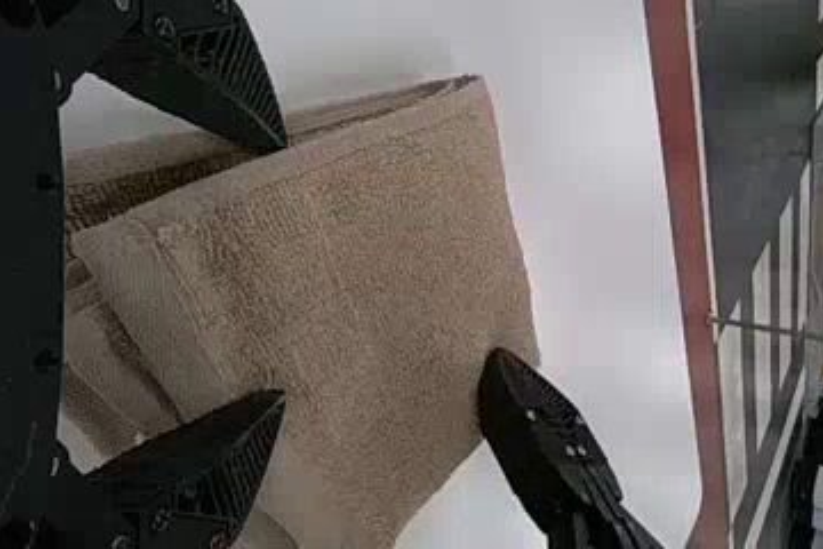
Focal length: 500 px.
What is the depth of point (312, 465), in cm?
19.7
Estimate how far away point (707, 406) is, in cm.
358.9
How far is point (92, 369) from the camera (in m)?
0.163
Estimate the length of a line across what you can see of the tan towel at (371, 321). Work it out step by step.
Real span ≈ 20.2 cm
Endpoints: (83, 380), (527, 290)
Span in pixels = √((527 - 83)² + (380 - 290)²) = 453 px
